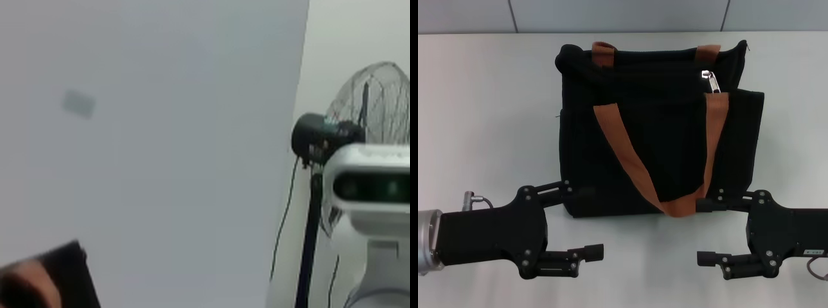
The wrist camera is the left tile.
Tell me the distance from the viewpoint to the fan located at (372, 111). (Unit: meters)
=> 2.57 m
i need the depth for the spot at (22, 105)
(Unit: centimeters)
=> 86 cm
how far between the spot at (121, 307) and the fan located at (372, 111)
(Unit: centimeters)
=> 183 cm
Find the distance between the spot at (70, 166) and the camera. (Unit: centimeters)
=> 85 cm
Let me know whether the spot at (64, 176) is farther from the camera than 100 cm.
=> no
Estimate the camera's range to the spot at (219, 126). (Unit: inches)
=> 33 in
